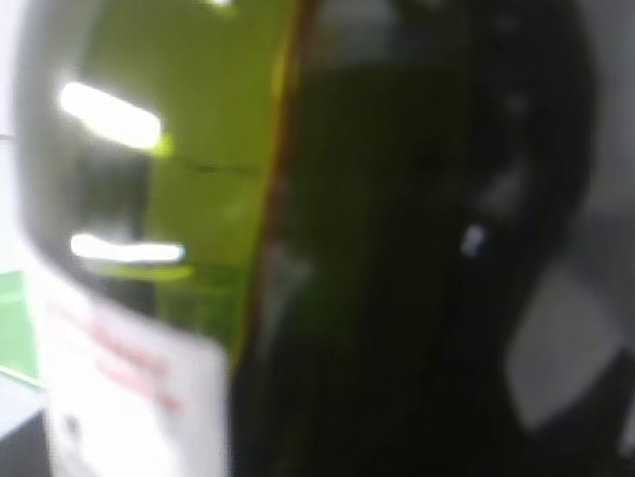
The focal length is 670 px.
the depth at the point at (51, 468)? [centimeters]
7.7 centimeters
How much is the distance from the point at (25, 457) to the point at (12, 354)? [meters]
0.184 meters
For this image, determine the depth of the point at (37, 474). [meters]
0.075 meters
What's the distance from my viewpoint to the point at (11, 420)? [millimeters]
454 millimeters
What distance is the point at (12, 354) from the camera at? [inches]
9.7 inches
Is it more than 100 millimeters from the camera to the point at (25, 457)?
No
